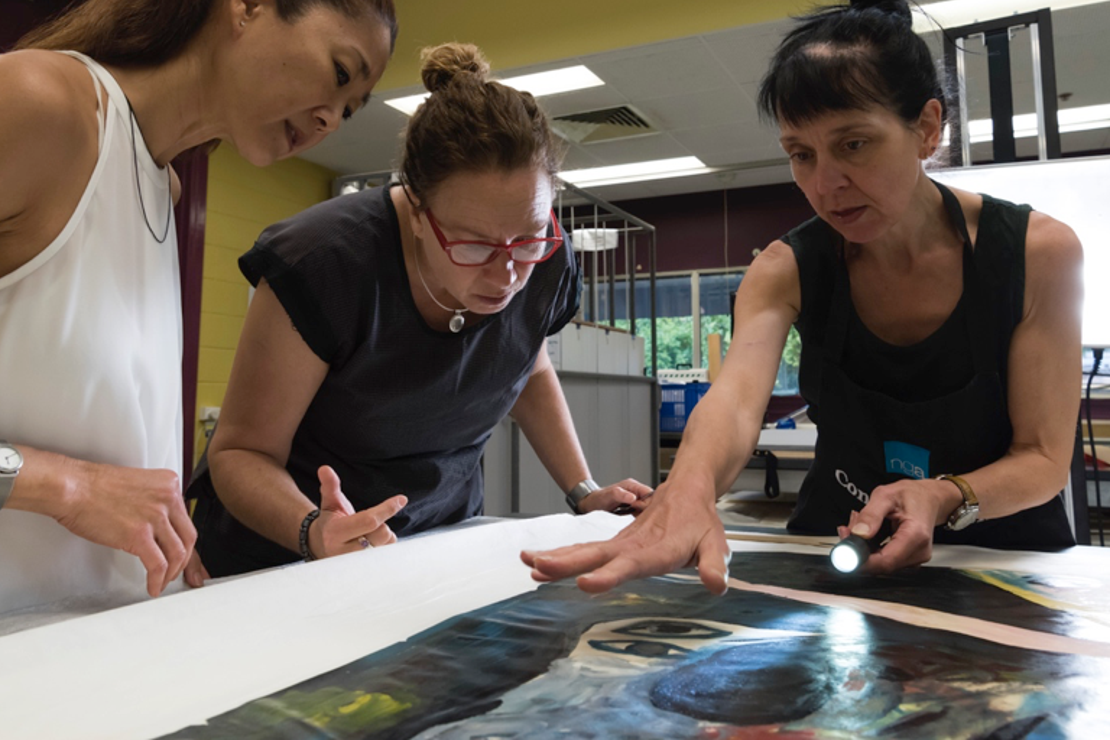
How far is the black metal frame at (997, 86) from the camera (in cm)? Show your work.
Endpoints: (1001, 17), (1001, 163)
Real size ~ 32.8 cm
Apparent size = 163 - 17 = 146 px
Focal length ~ 860 px
Distance from the camera = focal length * real size / apparent size = 860 * 32.8 / 146 = 193.2 cm
